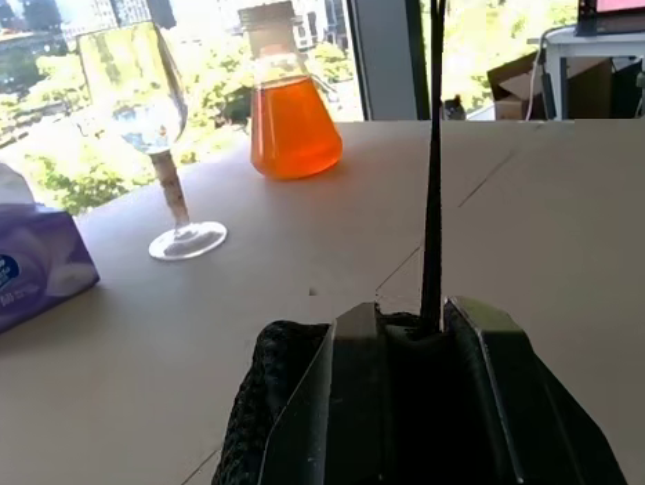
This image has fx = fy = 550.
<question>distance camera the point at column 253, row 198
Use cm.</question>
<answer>54 centimeters</answer>
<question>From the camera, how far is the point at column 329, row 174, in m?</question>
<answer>0.56 meters</answer>
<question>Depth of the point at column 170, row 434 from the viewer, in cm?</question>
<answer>25 centimeters</answer>
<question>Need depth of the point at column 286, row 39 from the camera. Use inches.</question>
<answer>21 inches</answer>
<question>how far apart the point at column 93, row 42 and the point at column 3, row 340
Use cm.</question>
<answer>21 centimeters</answer>
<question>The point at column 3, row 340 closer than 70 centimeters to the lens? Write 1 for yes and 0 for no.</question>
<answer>1</answer>
